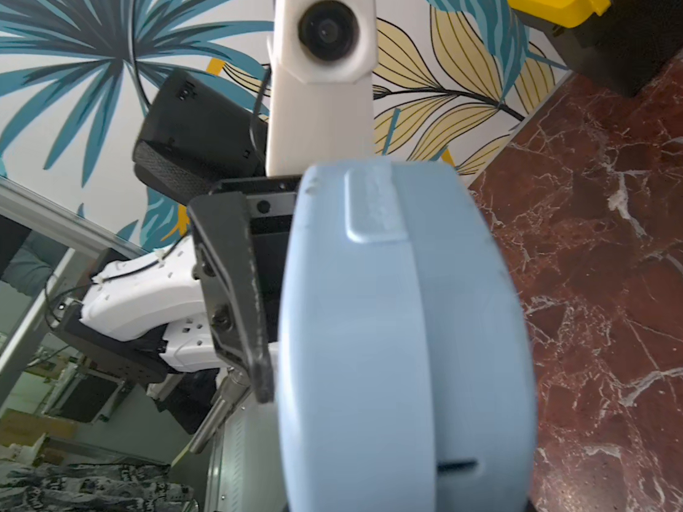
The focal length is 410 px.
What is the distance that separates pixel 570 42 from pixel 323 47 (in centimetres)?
44.8

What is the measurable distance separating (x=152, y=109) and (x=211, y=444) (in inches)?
33.78

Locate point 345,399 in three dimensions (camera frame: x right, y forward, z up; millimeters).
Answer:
(1, 59, -19)

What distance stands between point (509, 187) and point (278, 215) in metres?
0.467

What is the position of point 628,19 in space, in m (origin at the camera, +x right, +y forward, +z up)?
(0.301, 0.397, 0.232)

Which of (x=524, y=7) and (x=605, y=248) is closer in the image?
(x=605, y=248)

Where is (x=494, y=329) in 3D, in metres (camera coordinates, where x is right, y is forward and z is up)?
(0.024, 0.063, -0.011)

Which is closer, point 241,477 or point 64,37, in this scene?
point 64,37

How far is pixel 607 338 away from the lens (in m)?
0.362

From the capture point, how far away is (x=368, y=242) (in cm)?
7.2

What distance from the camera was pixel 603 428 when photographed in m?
0.331

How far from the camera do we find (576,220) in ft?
1.469

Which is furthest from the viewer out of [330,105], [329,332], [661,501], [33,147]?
[33,147]

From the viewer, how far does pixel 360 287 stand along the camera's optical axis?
66mm

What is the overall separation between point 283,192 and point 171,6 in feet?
1.567

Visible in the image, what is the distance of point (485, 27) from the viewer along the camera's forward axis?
1.952 feet

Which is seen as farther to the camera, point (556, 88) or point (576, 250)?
point (556, 88)

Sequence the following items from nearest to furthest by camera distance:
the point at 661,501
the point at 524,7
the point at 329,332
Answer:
the point at 329,332 < the point at 661,501 < the point at 524,7

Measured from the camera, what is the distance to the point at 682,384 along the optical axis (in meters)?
0.297

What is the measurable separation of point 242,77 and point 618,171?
497 mm

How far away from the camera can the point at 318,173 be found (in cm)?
9.0

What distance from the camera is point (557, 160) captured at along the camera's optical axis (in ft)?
1.684

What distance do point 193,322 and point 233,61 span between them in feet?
1.087
